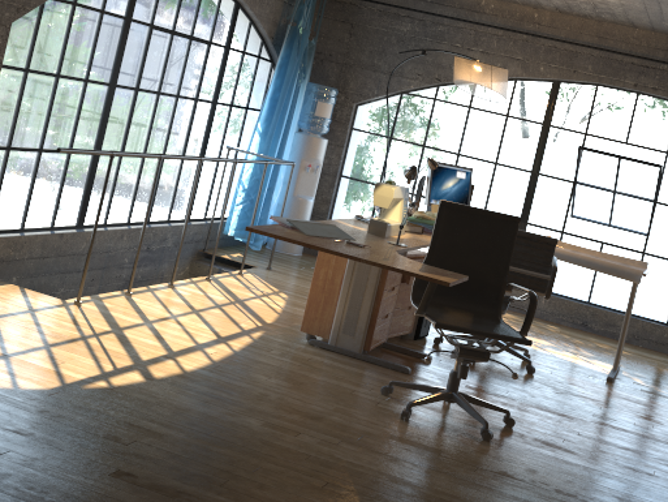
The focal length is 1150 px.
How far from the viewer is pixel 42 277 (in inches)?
277

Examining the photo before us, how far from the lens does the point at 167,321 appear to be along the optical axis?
6.37 m

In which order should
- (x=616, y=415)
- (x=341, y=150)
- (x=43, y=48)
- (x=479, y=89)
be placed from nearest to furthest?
(x=616, y=415)
(x=479, y=89)
(x=341, y=150)
(x=43, y=48)

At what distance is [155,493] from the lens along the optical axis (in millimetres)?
3885

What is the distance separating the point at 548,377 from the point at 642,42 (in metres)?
3.37

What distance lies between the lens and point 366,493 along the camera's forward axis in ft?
14.3

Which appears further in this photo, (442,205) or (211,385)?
(442,205)

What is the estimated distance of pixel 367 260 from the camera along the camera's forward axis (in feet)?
16.4

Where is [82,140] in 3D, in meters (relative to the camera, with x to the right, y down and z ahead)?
(-7.12, -3.16, 32.90)

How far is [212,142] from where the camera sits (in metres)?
23.5

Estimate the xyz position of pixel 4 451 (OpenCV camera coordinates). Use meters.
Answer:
(-1.08, 0.65, 3.95)

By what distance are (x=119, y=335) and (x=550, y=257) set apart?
2754mm

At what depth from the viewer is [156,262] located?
843 cm

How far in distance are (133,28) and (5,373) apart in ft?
106

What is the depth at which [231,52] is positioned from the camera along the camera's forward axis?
24398 mm

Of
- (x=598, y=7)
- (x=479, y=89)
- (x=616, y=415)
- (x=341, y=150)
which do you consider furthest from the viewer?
(x=341, y=150)

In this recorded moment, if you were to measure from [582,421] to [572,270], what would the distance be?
15.4m

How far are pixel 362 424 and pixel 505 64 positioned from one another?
507 cm

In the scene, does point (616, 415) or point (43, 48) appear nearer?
point (616, 415)

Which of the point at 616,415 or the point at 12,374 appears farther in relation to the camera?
the point at 616,415

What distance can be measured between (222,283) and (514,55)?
3.37 meters

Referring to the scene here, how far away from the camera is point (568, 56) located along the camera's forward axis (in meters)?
9.38

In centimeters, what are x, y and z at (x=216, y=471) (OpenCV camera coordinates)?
(-41, 77, 422)
